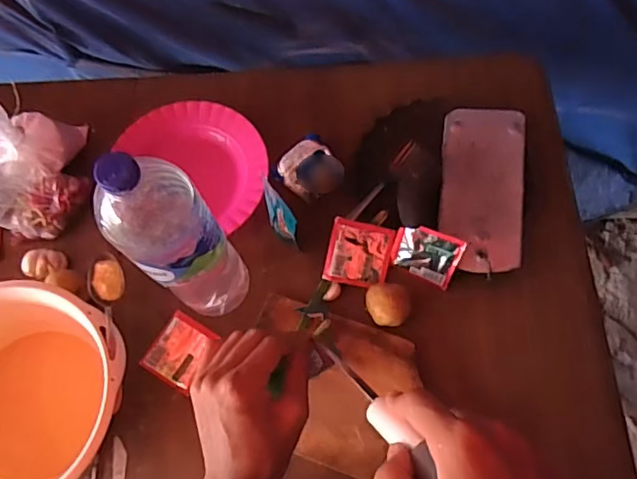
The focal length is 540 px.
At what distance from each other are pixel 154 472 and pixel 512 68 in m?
0.70

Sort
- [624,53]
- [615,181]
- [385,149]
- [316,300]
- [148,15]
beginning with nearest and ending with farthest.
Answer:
[316,300] < [385,149] < [148,15] < [624,53] < [615,181]

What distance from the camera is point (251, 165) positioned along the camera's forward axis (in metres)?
0.74

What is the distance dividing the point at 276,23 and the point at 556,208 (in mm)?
624

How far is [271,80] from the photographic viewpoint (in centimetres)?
81.9

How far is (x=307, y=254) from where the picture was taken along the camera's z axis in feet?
2.35

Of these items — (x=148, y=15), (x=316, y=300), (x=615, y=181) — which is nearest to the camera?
(x=316, y=300)

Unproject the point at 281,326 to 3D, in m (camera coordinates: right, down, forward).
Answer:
(-0.045, 0.104, 0.648)

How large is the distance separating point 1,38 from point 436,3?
823mm

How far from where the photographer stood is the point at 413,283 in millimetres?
678

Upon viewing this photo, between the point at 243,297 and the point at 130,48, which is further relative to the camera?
the point at 130,48

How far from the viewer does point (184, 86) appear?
33.35 inches

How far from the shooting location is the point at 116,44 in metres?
1.04

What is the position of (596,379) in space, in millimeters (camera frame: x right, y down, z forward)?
(324, 163, 626)

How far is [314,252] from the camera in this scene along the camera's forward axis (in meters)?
0.72

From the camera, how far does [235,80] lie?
32.71 inches

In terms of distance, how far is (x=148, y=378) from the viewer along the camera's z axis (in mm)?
656

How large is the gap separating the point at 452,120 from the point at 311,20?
1.373ft

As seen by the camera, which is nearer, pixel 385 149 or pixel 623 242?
pixel 385 149

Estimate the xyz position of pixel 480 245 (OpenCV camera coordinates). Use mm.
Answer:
(201, 7, 668)

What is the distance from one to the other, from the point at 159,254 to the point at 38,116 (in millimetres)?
383

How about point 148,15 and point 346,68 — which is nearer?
point 346,68

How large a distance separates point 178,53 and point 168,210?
0.71 m
